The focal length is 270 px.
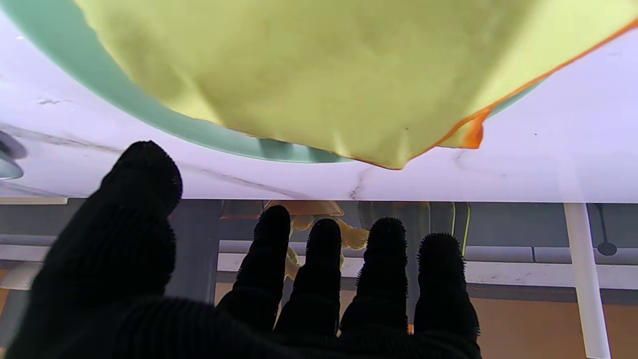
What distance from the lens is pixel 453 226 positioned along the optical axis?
0.34 meters

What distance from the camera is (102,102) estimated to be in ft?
0.56

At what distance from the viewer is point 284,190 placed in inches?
13.39

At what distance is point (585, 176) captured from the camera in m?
0.24

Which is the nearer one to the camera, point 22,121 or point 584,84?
point 584,84

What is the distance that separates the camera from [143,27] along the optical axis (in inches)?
3.62

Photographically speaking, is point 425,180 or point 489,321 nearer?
point 425,180

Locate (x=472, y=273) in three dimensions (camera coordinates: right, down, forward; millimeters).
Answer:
(203, 108, 333)

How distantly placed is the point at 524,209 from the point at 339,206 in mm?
224

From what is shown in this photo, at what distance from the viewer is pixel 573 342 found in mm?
299

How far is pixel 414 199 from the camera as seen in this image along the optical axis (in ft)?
1.12

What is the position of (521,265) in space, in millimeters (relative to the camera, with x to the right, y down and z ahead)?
(255, 94, 323)

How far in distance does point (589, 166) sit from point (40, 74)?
38.5cm

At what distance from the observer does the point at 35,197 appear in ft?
1.62

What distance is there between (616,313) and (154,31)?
483mm

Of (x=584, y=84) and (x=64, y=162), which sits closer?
(x=584, y=84)

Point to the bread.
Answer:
(319,70)

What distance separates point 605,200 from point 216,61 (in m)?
0.42
